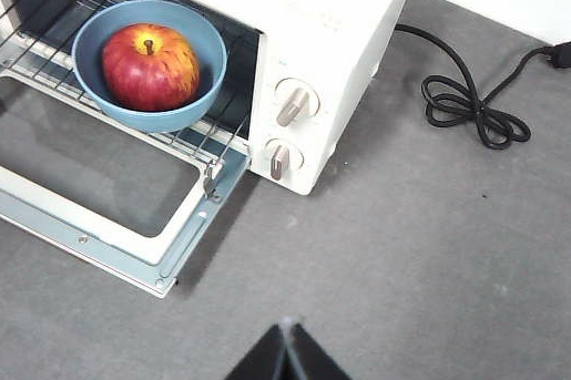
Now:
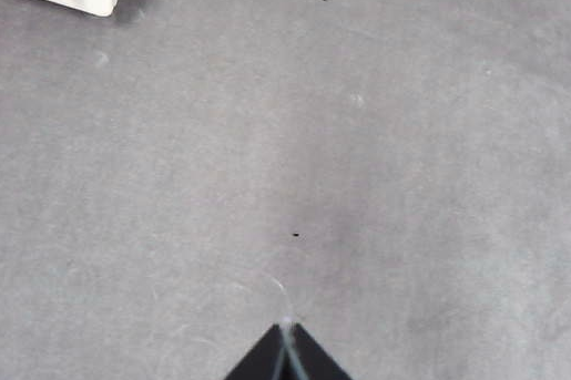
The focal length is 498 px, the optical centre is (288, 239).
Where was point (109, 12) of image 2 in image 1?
[307, 193]
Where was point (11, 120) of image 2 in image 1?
[217, 259]
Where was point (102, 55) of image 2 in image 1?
[293, 219]
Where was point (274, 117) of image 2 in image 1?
[420, 292]
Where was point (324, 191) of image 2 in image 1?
[455, 368]
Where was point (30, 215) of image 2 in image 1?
[212, 336]
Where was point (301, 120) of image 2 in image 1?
[444, 298]
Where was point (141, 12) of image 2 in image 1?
[329, 190]
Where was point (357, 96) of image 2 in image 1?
[502, 286]
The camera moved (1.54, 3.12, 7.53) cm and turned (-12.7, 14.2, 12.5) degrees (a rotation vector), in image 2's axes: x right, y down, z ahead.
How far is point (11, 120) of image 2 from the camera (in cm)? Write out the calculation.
Match in image 1: (217, 259)
Lens distortion: small
With the camera's turn undone = (217, 259) rotated by (12.7, -14.2, -12.5) degrees = (76, 176)
Shift in x = 76 − 11 = 65 px
Pixels from centre = 76 − 288 = -212 px
Depth = (focal length × move right − pixels from centre × move ahead) ÷ shift = (498 × 1.54 − (-212) × 7.53) ÷ 65 = (766.92 − (-1596.36)) ÷ 65 = 2363.28 ÷ 65 = 36.4 cm
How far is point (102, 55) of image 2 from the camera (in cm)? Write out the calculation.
Match in image 1: (293, 219)
Lens distortion: small
With the camera's turn undone = (293, 219) rotated by (12.7, -14.2, -12.5) degrees = (148, 117)
Shift in y = 117 − 55 = 62 px
Pixels from centre = 117 − 239 = -122 px
Depth = (focal length × move down − pixels from centre × move ahead) ÷ shift = (498 × 3.12 − (-122) × 7.53) ÷ 62 = (1553.76 − (-918.66)) ÷ 62 = 2472.42 ÷ 62 = 39.9 cm
